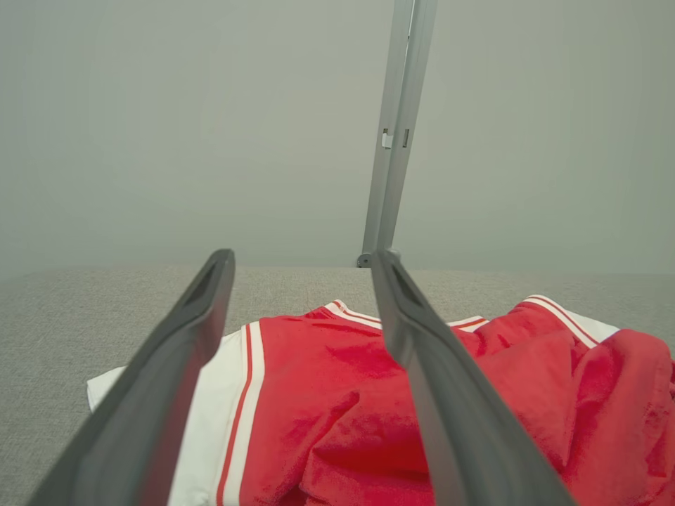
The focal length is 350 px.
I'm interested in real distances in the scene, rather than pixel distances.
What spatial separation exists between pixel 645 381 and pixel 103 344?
0.40 metres

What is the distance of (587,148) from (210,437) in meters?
0.85

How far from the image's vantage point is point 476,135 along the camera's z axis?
695mm

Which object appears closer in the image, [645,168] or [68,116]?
[68,116]

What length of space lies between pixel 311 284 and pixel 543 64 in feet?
2.00

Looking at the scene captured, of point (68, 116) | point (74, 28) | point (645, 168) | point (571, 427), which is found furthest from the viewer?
point (645, 168)

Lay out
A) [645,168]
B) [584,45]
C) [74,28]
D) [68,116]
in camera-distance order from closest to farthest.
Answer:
[74,28] → [68,116] → [584,45] → [645,168]

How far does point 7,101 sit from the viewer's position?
523 mm

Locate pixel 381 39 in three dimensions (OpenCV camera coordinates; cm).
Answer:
(7.5, -36.6, 58.4)

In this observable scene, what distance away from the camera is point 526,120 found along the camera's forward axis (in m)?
0.69

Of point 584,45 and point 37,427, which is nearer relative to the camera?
point 37,427

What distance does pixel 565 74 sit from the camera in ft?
2.18

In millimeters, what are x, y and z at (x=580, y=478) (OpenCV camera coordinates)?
(118, 110, 180)

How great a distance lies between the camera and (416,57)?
0.61 meters

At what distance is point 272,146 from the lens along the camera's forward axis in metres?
0.64

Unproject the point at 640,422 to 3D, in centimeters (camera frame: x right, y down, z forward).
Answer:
(17.2, 9.7, 21.2)

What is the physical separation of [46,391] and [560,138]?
2.903 feet

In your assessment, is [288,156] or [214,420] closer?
[214,420]

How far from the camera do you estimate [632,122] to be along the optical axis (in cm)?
72.5

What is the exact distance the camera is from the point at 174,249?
2.303 feet

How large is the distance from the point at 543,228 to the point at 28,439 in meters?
0.92

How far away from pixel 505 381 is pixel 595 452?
54 millimetres

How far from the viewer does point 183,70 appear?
0.55 metres
